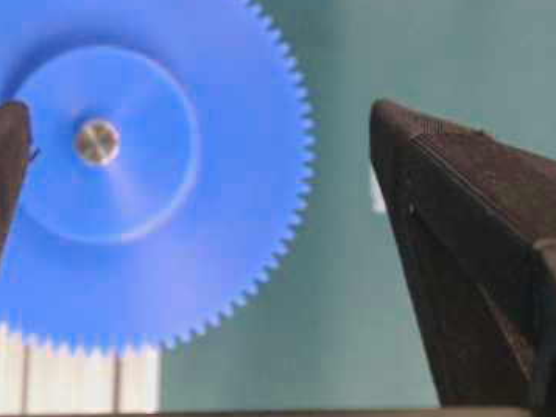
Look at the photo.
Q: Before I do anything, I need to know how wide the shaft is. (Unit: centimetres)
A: 1.1 centimetres
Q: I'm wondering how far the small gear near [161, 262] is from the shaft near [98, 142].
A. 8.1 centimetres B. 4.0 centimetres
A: B
